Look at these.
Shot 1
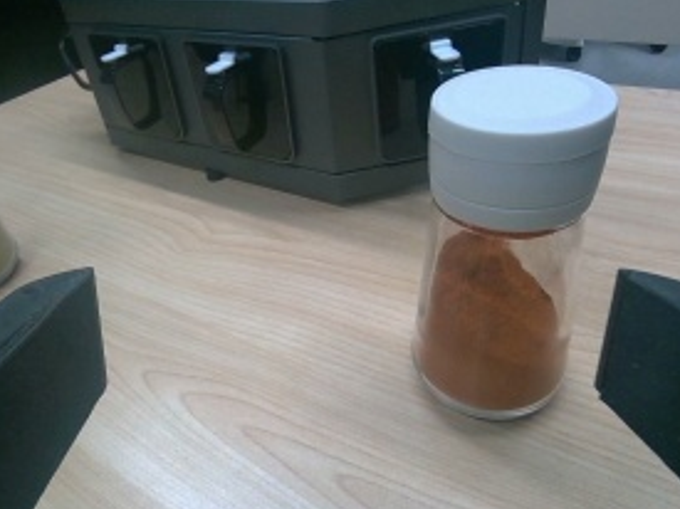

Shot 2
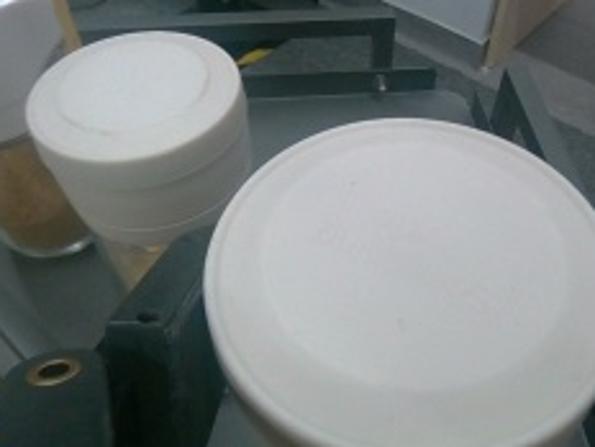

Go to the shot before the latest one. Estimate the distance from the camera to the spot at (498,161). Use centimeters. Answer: 16.0
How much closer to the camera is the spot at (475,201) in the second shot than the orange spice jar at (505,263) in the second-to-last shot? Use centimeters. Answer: 10.6
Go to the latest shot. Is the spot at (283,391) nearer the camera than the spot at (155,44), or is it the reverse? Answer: spot at (283,391)
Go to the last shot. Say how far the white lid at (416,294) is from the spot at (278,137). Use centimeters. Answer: 26.7
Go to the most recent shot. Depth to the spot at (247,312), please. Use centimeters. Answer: 7.0
